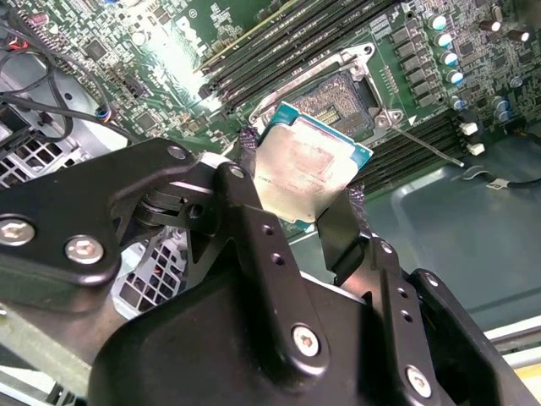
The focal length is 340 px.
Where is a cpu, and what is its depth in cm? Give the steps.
Position in the image: (312, 167)
Edges: (258, 146), (339, 191)
Apparent size = √((339 - 258)² + (191 - 146)²) = 93 px
True size ≈ 4.1 cm
Depth = focal length × true size / apparent size = 340 × 4.1 / 93 = 15.0 cm
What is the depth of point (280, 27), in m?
0.22
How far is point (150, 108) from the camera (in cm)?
25.9
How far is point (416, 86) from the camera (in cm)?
23.8
